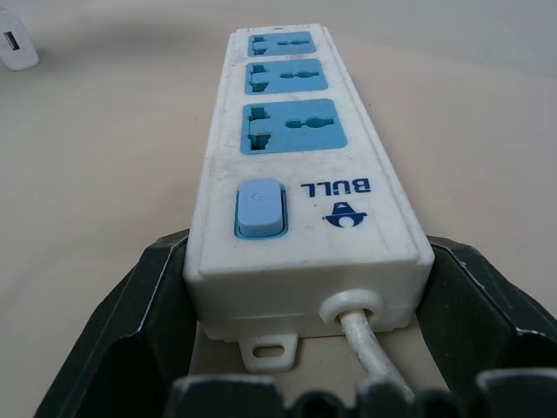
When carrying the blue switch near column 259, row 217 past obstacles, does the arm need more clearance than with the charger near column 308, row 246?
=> no
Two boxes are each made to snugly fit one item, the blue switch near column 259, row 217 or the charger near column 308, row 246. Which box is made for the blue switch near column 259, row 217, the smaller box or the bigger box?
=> the smaller box
